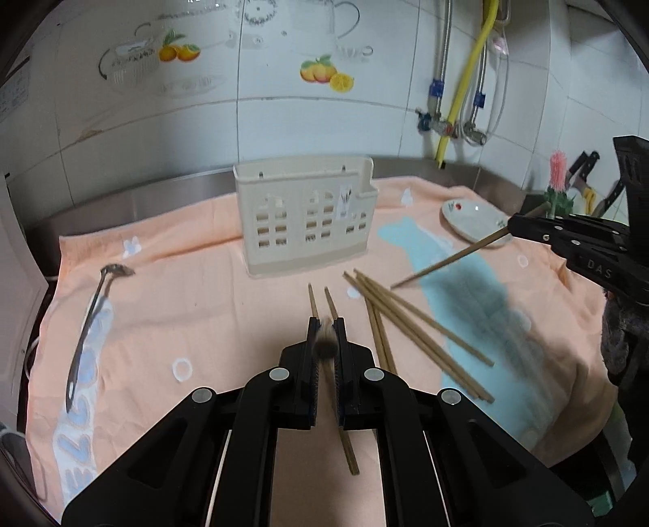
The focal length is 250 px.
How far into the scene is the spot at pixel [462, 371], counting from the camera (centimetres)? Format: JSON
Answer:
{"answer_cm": 24}
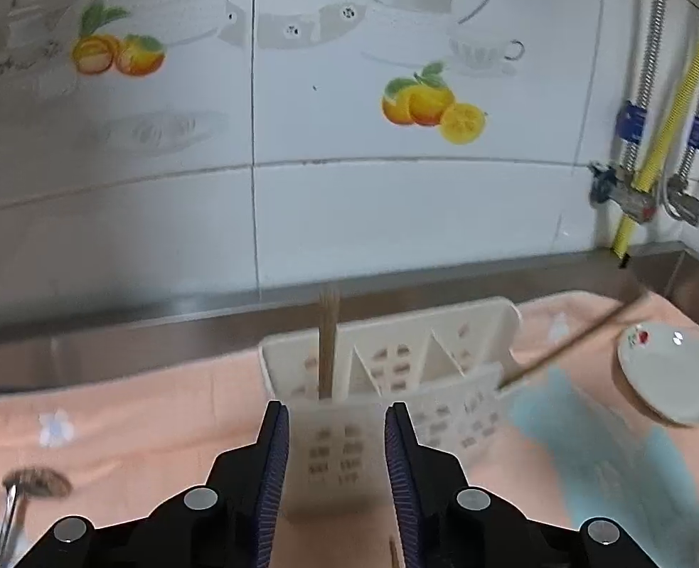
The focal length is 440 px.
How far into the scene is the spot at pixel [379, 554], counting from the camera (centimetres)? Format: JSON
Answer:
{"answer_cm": 28}
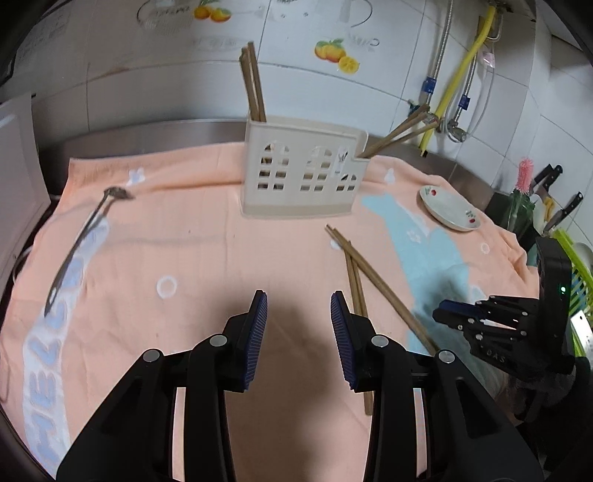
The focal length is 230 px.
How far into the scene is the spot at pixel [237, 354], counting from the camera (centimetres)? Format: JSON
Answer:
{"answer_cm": 7}
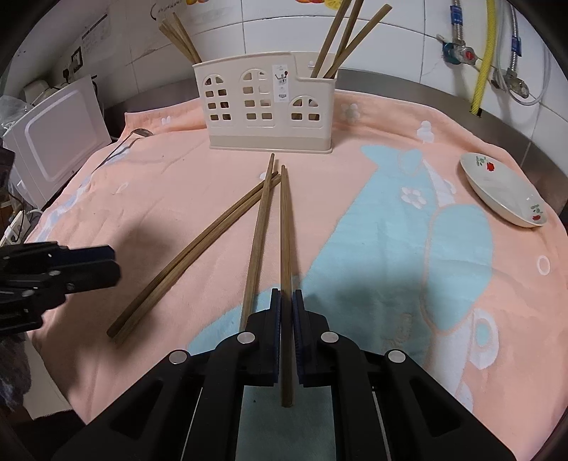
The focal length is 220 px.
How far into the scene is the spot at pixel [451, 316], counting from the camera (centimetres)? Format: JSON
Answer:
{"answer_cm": 12}
